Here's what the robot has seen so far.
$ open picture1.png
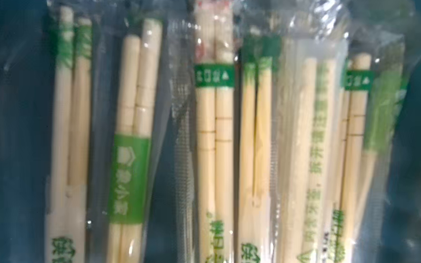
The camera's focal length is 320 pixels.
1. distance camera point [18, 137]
9.8 cm
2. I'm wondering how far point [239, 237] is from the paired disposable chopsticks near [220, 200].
1.3 cm
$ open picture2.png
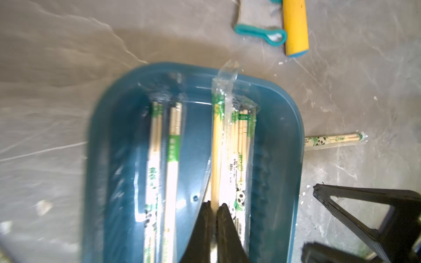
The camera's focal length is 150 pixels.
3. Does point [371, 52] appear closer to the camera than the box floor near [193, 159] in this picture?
no
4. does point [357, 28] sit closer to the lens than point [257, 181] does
no
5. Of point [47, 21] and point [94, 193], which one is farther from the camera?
point [47, 21]
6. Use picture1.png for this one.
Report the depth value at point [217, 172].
9.5 cm
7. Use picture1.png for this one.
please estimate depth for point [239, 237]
9.7 cm
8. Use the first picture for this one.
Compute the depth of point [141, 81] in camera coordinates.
9.8 cm
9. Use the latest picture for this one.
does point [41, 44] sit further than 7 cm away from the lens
yes
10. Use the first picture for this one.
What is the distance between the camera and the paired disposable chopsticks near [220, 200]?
9.5 cm
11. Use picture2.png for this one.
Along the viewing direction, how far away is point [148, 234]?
15.5 cm
